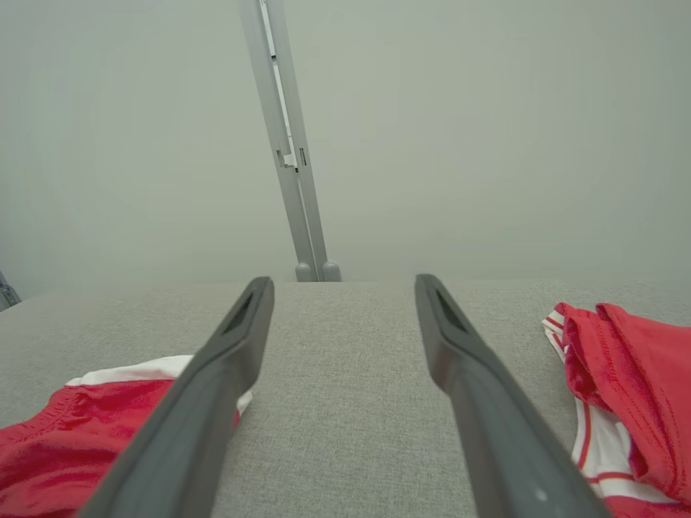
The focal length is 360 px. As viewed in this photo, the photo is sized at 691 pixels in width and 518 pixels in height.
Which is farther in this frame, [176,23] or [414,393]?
[176,23]

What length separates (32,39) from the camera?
720mm

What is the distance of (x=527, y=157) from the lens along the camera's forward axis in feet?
2.142

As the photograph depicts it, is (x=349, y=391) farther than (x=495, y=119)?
No

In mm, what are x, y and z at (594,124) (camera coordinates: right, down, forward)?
(424, -229, 611)

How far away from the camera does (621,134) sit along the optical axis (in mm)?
610

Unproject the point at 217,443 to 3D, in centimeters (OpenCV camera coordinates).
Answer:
(-2.5, 3.6, 6.7)

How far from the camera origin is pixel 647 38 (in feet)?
1.787

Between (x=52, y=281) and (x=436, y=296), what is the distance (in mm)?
1319

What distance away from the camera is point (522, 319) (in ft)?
1.171

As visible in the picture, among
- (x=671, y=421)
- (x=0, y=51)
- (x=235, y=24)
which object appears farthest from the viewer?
(x=0, y=51)

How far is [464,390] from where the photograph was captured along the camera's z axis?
0.076 meters

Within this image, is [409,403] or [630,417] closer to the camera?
[630,417]

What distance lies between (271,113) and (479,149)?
0.407m

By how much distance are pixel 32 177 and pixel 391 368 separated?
42.86 inches

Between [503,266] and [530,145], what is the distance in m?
0.245

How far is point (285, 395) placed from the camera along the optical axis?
0.973 ft

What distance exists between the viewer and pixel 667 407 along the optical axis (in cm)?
20.5

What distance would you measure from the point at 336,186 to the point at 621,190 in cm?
52.7

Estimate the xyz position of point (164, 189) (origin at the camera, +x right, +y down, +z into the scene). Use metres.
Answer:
(-0.433, -0.166, 0.826)

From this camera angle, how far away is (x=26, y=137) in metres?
0.833

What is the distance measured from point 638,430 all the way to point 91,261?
46.43 inches

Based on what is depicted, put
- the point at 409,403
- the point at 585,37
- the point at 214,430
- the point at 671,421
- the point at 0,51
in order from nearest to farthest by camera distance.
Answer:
the point at 214,430 < the point at 671,421 < the point at 409,403 < the point at 585,37 < the point at 0,51
